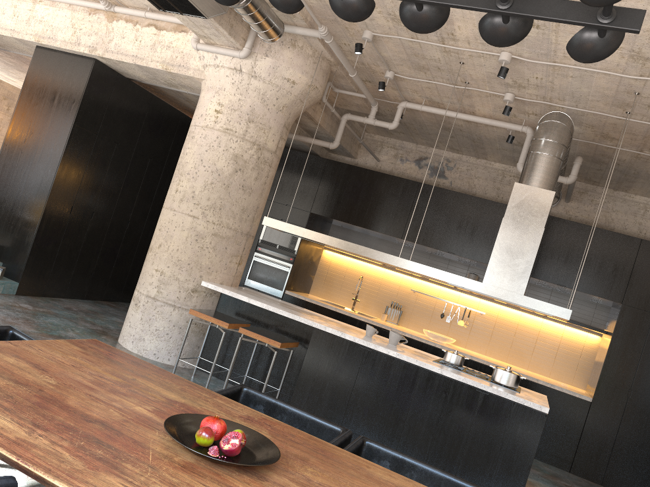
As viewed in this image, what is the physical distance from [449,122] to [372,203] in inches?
61.8

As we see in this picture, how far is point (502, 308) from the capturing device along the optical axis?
339 inches

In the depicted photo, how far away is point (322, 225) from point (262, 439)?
718 centimetres

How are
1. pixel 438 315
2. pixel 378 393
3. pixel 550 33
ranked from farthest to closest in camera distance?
pixel 438 315
pixel 378 393
pixel 550 33

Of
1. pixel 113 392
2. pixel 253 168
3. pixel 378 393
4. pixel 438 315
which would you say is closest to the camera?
pixel 113 392

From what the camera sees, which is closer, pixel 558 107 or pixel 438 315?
pixel 558 107

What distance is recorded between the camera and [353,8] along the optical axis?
7.56 feet

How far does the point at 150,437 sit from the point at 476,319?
287 inches

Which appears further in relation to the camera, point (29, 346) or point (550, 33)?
point (550, 33)

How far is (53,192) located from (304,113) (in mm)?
3283

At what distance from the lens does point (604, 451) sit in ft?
23.1

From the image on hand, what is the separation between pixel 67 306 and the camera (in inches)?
290

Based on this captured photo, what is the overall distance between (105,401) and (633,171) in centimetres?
705

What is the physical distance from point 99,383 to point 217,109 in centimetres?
431

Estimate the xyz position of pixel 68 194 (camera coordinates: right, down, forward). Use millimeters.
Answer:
(-3205, -610, 7338)

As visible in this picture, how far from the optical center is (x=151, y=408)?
2315 millimetres

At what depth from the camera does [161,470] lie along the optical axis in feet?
5.89

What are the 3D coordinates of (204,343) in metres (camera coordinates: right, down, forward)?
(-1.24, 1.03, 6.01)

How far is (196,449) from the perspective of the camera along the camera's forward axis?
6.68ft

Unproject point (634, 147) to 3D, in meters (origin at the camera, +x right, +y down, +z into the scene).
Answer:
(3.42, -1.06, 6.45)

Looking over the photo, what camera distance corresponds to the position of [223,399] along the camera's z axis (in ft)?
9.07

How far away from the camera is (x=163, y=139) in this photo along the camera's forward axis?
8.67 metres
